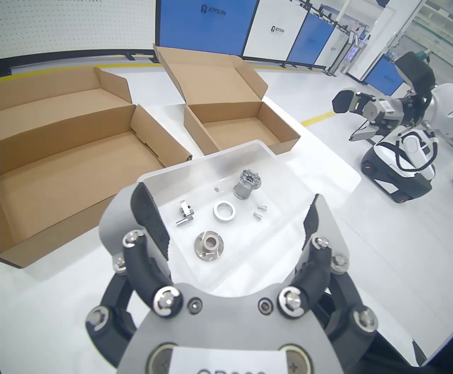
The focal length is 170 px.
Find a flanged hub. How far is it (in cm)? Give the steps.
Pixel: (209, 244)
Endpoints: (198, 257), (219, 235)
Size in pixels = √((219 − 198)² + (257 − 235)²) = 30 px
Actual size ≈ 5.5 cm
Distance = focal length × actual size ÷ size in pixels = 170 × 5.5 ÷ 30 = 31.2 cm
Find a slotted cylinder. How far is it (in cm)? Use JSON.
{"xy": [246, 183], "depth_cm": 38.9}
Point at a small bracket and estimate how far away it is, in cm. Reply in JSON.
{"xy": [184, 213], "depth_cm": 34.0}
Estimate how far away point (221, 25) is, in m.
2.064
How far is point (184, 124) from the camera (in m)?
0.512
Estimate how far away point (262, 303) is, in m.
0.062
